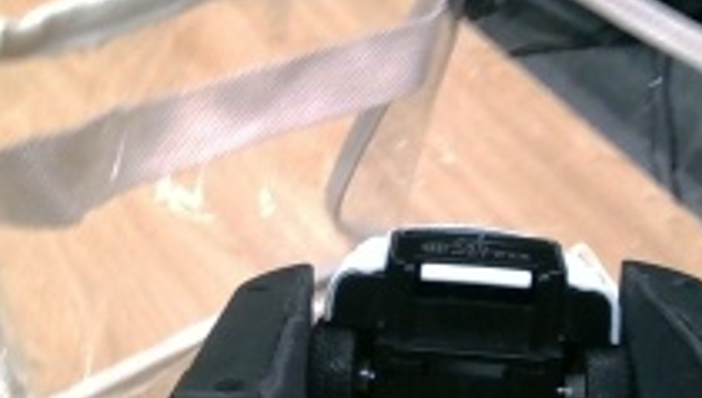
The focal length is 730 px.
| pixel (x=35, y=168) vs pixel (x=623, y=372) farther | pixel (x=35, y=168) |
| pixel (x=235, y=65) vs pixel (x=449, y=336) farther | pixel (x=235, y=65) |
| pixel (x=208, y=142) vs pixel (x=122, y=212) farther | pixel (x=122, y=212) |
